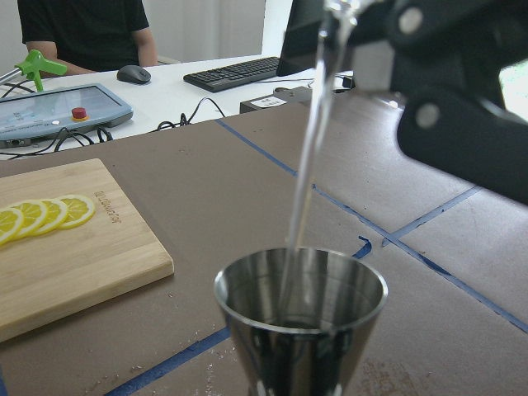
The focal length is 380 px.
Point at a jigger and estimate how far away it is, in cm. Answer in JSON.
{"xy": [305, 355], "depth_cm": 13.0}
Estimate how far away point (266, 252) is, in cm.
16.8
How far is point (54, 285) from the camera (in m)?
0.334
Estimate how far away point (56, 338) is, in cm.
31.0
